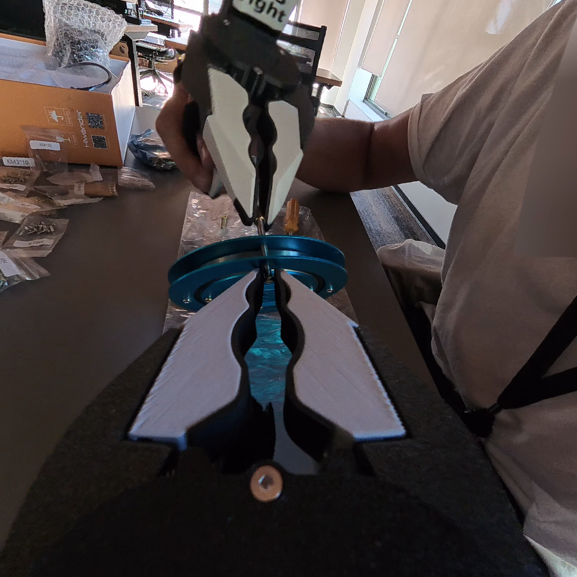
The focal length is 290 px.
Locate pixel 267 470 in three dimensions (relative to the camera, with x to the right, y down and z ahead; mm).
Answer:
(-4, 35, 53)

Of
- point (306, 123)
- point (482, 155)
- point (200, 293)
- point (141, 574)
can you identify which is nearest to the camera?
point (141, 574)

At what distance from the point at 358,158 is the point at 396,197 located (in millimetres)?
2616

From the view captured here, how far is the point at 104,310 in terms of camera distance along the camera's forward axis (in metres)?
0.22

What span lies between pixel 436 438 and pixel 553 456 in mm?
307

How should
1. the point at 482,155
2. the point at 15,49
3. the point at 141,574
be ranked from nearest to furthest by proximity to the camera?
the point at 141,574 < the point at 482,155 < the point at 15,49

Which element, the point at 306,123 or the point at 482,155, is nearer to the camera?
the point at 306,123

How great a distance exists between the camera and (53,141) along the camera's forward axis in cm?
34.7

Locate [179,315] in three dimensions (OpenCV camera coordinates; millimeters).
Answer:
(-92, 23, 232)

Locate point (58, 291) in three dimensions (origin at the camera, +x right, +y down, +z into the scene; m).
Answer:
(-0.188, 0.002, 0.219)

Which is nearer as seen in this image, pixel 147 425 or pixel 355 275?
pixel 147 425

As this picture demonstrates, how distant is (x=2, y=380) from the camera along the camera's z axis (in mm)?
162

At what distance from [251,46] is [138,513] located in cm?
25.8

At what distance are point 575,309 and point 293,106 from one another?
0.26 meters

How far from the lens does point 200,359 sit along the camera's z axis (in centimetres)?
8.0

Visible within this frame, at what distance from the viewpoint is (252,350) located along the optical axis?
8.87 inches

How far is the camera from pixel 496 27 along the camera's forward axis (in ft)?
7.12

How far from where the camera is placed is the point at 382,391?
0.244ft

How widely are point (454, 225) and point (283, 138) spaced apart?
0.29m

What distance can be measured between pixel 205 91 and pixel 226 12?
0.287 ft

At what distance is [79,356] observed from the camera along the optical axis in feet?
0.61

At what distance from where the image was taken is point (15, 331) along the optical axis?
18.6 cm
